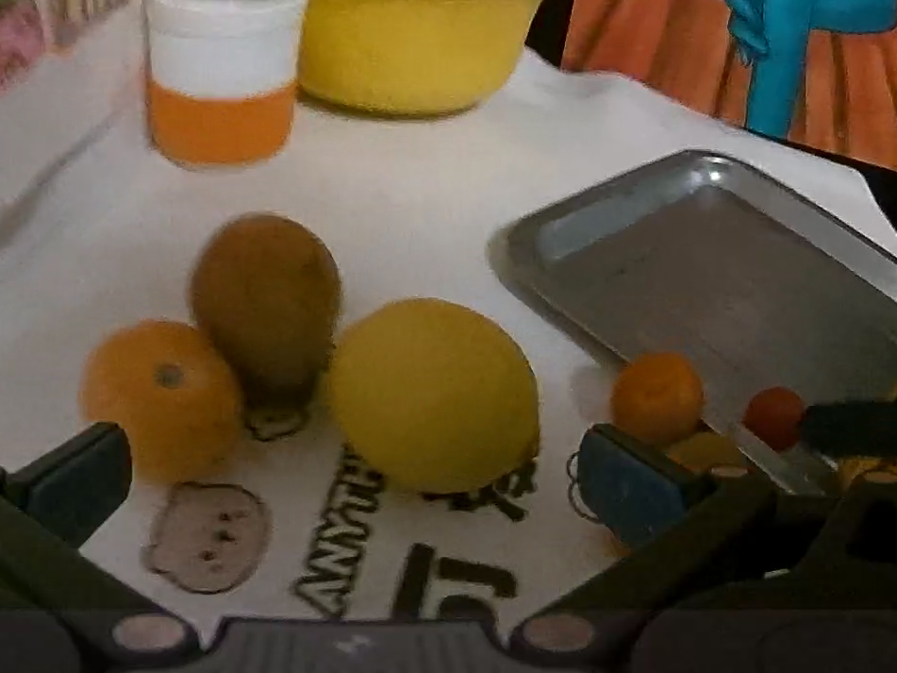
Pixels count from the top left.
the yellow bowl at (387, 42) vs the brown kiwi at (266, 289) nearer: The brown kiwi
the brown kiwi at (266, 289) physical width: 1.9 inches
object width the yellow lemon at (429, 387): 2.2 inches
